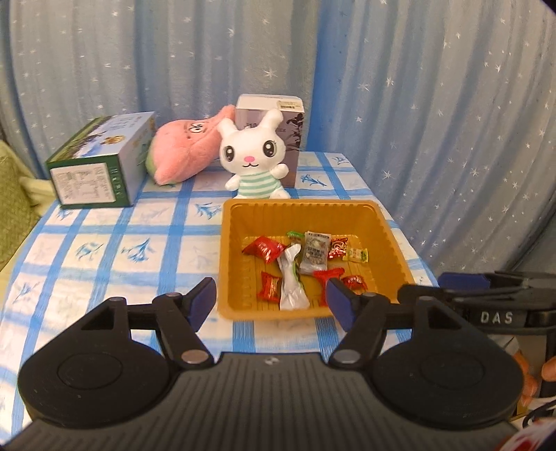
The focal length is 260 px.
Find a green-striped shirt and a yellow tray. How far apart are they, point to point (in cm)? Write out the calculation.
Green-striped shirt: pixel (259, 185), depth ≈ 47.3 cm
Yellow tray: pixel (360, 221), depth ≈ 46.2 cm
Gap in the image plane ≈ 19.7 cm
Depth gap = 47.3 − 46.2 = 1.1 cm
Straight-line distance = √(gap in the image plane² + depth gap²) = √(19.7² + 1.1²) = 19.7 cm
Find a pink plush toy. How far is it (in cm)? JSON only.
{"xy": [184, 146], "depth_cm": 51.1}
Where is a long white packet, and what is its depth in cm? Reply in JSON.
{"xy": [292, 298], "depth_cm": 35.1}
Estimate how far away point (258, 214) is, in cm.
43.7
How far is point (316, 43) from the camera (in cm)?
55.0
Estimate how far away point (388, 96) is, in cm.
59.1
